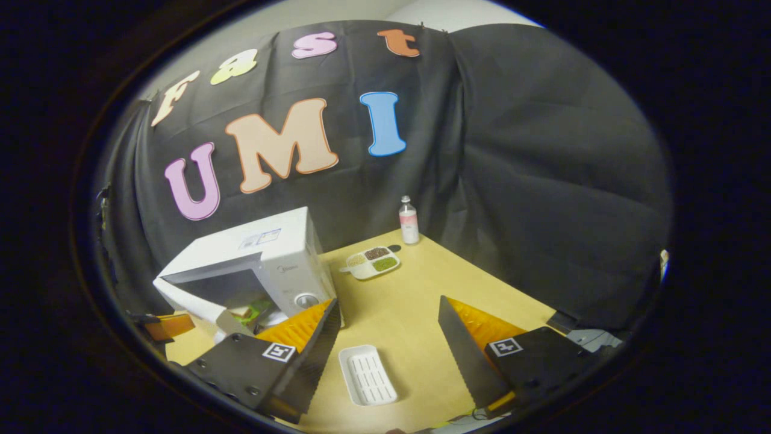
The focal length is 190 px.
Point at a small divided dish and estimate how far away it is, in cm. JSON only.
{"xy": [373, 261], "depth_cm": 61.4}
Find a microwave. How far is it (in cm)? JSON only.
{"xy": [250, 263], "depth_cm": 26.8}
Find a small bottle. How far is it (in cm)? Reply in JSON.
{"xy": [408, 213], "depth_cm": 64.1}
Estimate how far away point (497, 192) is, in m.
0.761
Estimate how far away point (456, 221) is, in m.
0.948
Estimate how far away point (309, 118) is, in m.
0.533
